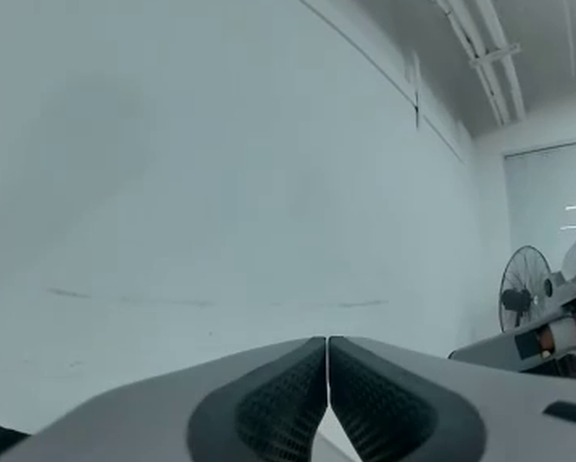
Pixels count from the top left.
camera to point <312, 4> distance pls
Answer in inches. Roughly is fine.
31

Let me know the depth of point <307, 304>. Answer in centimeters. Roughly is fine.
66

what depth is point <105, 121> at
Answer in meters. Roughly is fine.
0.41

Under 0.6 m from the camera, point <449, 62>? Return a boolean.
false

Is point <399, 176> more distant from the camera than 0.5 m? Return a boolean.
true

